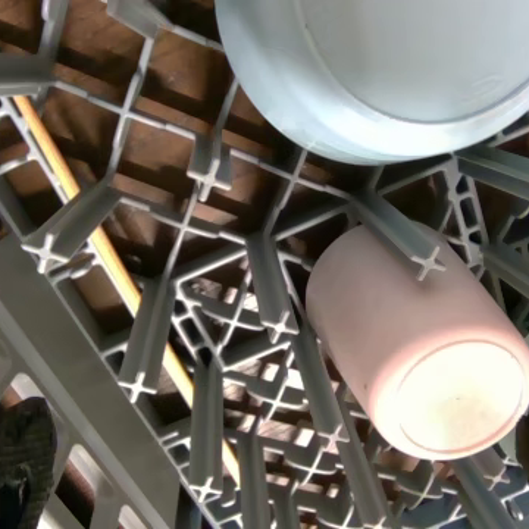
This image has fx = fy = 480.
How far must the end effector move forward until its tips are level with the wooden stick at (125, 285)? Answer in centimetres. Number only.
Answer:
12.9
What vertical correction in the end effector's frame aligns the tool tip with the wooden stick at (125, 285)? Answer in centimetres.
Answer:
down: 3.3
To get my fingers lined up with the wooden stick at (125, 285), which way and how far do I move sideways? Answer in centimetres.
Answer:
left: 7.4
